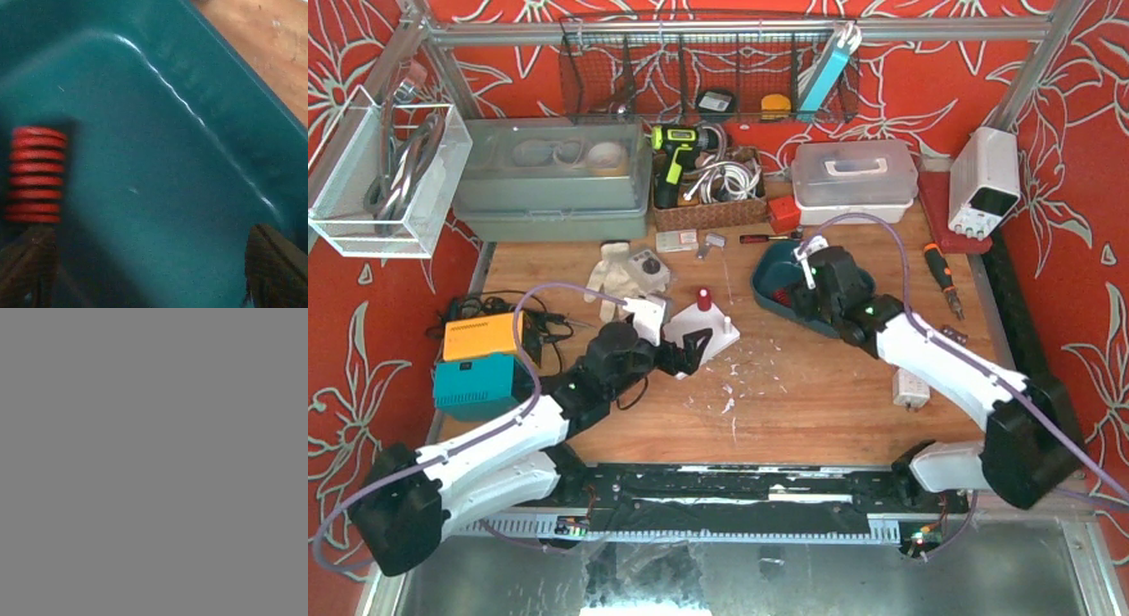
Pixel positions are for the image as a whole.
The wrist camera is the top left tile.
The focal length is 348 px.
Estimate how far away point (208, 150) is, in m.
0.24
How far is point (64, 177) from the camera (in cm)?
21.8
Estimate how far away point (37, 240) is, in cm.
8.2
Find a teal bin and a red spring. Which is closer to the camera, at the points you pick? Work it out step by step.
Teal bin: at (178, 178), depth ~ 23.3 cm
Red spring: at (37, 173), depth ~ 19.5 cm
Comparison: 19.5 < 23.3
Closer to the camera: red spring
